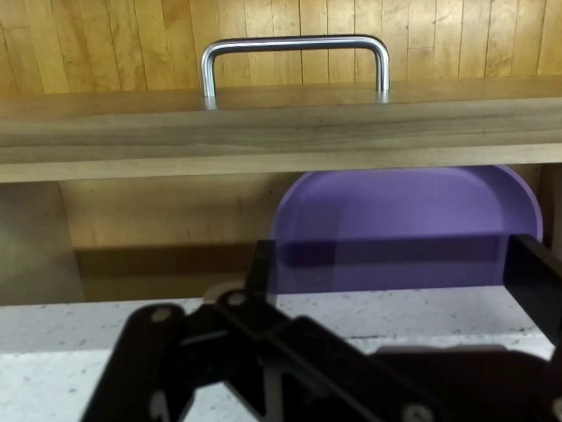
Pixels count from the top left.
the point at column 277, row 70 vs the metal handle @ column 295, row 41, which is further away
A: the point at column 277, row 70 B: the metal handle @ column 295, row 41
A
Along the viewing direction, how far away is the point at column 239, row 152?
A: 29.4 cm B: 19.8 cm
B
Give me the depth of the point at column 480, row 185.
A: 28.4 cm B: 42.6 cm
A
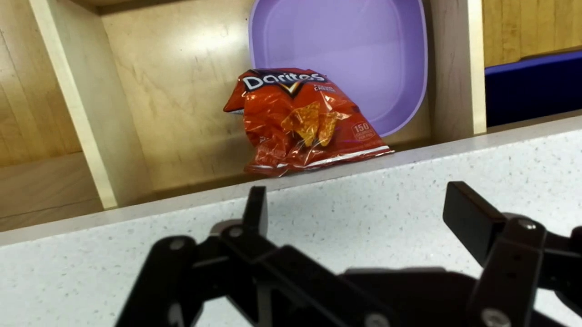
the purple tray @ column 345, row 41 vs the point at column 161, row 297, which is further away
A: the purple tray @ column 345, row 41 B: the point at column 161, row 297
A
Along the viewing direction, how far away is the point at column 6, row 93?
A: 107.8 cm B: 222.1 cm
A
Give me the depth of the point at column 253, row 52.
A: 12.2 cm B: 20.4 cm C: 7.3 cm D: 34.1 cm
D
